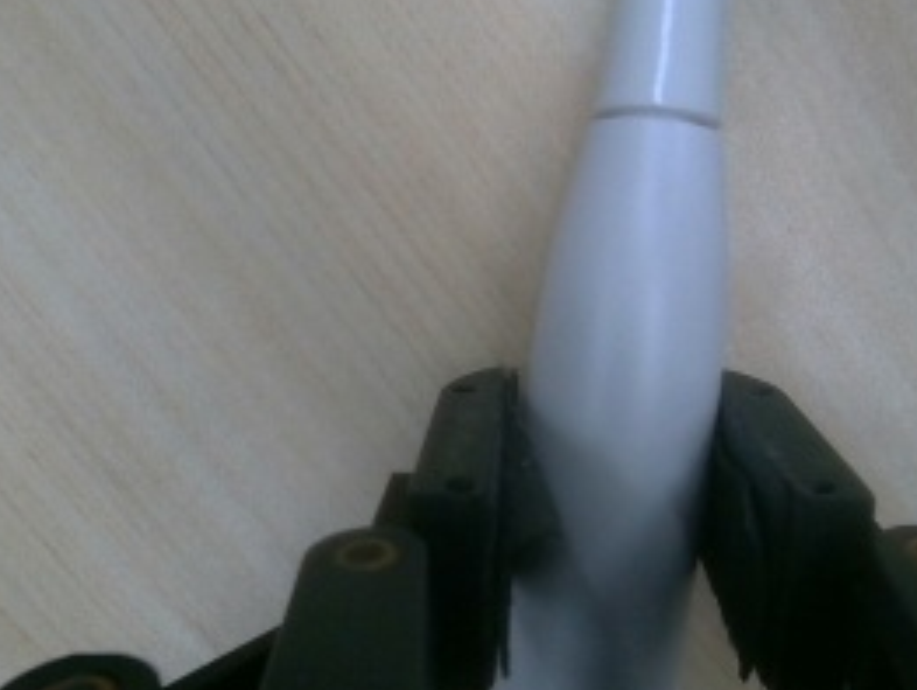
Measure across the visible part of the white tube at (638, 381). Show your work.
Actual size ~ 2.1 cm
Edge pixels: (530, 370), (718, 389)
Size in the image = sqrt((718 - 530)**2 + (389 - 370)**2) = 189 px
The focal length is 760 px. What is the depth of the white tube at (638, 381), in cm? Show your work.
Distance from the camera = focal length * actual size / size in the image = 760 * 2.1 / 189 = 8.4 cm
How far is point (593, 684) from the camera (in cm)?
8.7
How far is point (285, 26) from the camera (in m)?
0.102
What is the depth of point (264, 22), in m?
0.102
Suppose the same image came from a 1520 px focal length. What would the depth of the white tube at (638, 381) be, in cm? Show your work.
Distance from the camera = focal length * actual size / size in the image = 1520 * 2.1 / 189 = 16.9 cm
